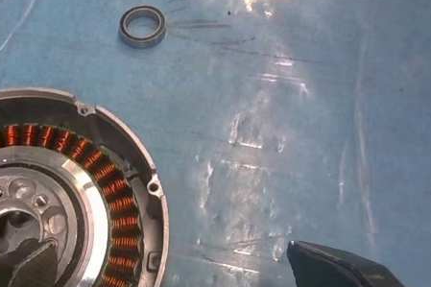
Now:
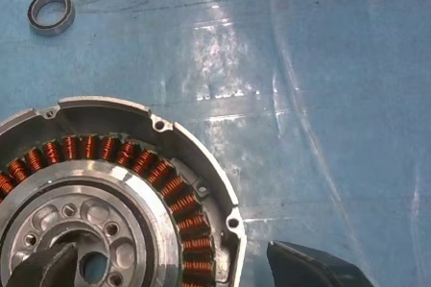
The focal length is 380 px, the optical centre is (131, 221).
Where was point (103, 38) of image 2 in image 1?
[187, 65]
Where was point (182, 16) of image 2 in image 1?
[269, 66]
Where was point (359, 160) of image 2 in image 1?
[411, 251]
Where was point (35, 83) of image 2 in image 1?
[109, 88]
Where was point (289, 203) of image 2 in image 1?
hidden
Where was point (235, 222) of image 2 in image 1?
moved
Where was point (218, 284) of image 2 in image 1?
moved
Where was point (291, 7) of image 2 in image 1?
[376, 87]
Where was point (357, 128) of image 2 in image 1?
[416, 219]
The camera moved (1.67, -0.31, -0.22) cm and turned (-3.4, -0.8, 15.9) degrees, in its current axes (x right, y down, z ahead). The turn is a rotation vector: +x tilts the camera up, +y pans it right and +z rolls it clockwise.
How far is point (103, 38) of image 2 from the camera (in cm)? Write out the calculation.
Match in image 1: (187, 65)
Lens distortion: small
With the camera's turn undone = (187, 65) rotated by (3.4, 0.8, -15.9) degrees = (145, 27)
Disparity in x = 145 - 103 = 42 px
Pixels from centre = 145 - 131 = 14 px
Depth = (focal length * move right - pixels from centre * move ahead) / disparity = (380 * 1.67 - 14 * (-0.22)) / 42 = (634.6 - (-3.08)) / 42 = 637.68 / 42 = 15.2 cm
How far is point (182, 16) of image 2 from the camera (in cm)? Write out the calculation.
Match in image 1: (269, 66)
Lens distortion: small
With the camera's turn undone = (269, 66) rotated by (3.4, 0.8, -15.9) degrees = (226, 4)
Disparity in x = 226 - 182 = 44 px
Pixels from centre = 226 - 131 = 95 px
Depth = (focal length * move right - pixels from centre * move ahead) / disparity = (380 * 1.67 - 95 * (-0.22)) / 44 = (634.6 - (-20.9)) / 44 = 655.5 / 44 = 14.9 cm
